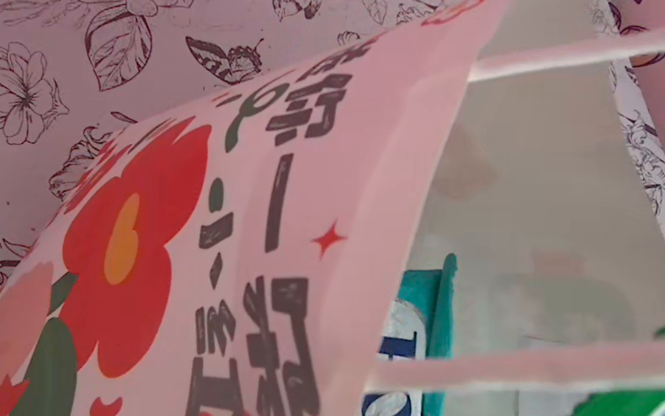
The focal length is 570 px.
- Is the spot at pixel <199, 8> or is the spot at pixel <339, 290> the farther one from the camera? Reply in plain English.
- When the spot at pixel <199, 8> and the spot at pixel <339, 290> are compared by camera distance, the farther is the spot at pixel <199, 8>.
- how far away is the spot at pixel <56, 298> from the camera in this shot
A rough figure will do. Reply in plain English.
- Measured from the camera, the spot at pixel <56, 298> is 7 in away.
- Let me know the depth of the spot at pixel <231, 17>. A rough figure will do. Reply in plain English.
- The distance between the lens and the spot at pixel <231, 17> is 18 in.
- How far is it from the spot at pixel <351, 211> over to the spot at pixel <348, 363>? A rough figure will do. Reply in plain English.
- The spot at pixel <348, 363> lies at a distance from the spot at pixel <351, 211> of about 1 in.
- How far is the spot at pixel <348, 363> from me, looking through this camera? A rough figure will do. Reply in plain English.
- The spot at pixel <348, 363> is at a depth of 3 in.
